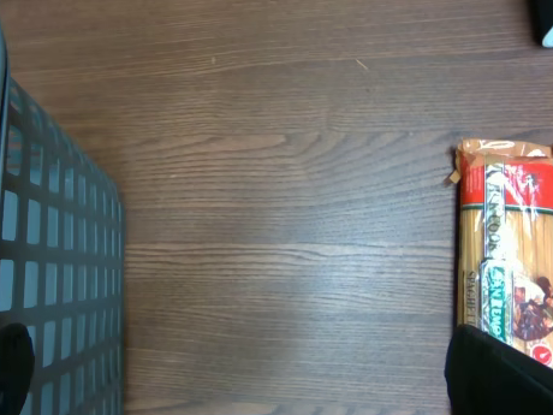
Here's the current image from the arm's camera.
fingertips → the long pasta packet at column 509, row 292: 0.37 m
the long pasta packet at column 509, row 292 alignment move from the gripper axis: right 0.25 m, down 0.15 m
